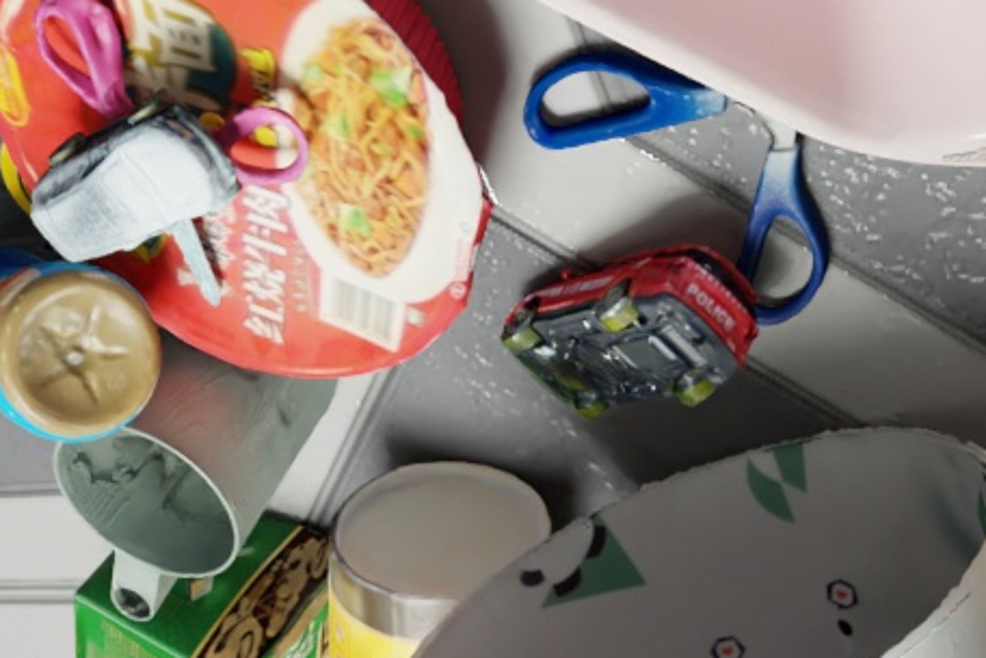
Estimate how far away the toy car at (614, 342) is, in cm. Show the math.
Opposite edges: (504, 346), (754, 313)
Real span ≈ 9.2 cm
Apparent span = √((754 - 504)² + (346 - 313)²) = 252 px
Focal length ≈ 1980 px
Depth = focal length · real span / apparent span = 1980 · 9.2 / 252 = 72.3 cm
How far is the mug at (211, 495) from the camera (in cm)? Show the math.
Opposite edges: (332, 381), (112, 603)
Real span ≈ 13.2 cm
Apparent span = √((332 - 112)² + (603 - 381)²) = 313 px
Depth = focal length · real span / apparent span = 1980 · 13.2 / 313 = 83.5 cm
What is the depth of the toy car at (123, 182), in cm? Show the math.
Opposite edges: (36, 229), (217, 145)
Real span ≈ 6.8 cm
Apparent span = √((217 - 36)² + (229 - 145)²) = 200 px
Depth = focal length · real span / apparent span = 1980 · 6.8 / 200 = 67.3 cm
